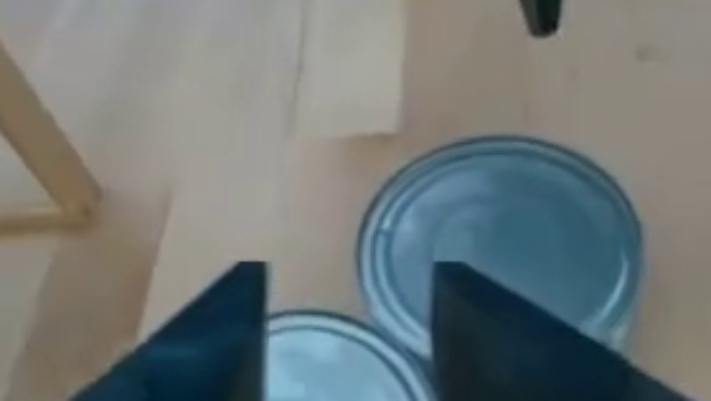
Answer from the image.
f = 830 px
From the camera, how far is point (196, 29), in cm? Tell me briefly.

The estimated depth of point (196, 29) from the camera is 39.4cm.

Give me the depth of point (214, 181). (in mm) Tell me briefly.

From the viewpoint of this photo, point (214, 181) is 334mm away.

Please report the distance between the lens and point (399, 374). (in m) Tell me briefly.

The camera is separated from point (399, 374) by 0.239m.

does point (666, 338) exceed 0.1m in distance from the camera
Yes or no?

Yes

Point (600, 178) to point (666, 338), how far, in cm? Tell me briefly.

The straight-line distance between point (600, 178) and point (666, 338) is 5.2cm.

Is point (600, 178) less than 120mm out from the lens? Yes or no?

No

